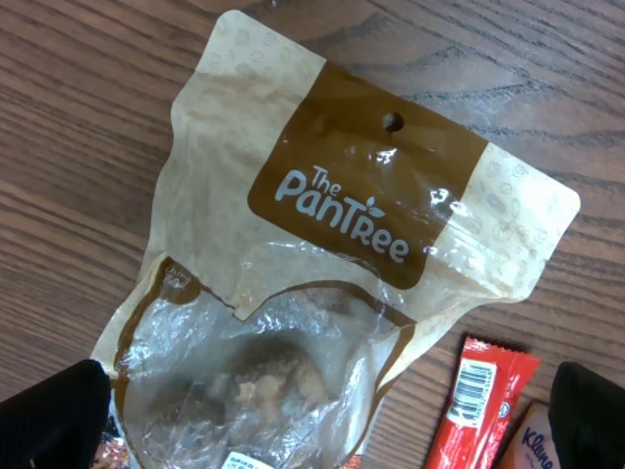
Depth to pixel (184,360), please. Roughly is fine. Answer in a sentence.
Pixel (184,360) sits 7 inches from the camera.

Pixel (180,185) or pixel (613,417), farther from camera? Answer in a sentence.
Of pixel (180,185) and pixel (613,417), the more distant from the viewpoint is pixel (180,185).

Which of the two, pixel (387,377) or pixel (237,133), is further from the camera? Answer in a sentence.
Given pixel (387,377) and pixel (237,133), the farther one from the lens is pixel (387,377).

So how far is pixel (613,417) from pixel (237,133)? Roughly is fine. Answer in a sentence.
The segment joining pixel (613,417) and pixel (237,133) has a length of 5 inches.

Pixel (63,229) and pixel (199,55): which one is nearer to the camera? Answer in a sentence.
Weighing pixel (63,229) against pixel (199,55) for camera distance, the nearer is pixel (199,55).

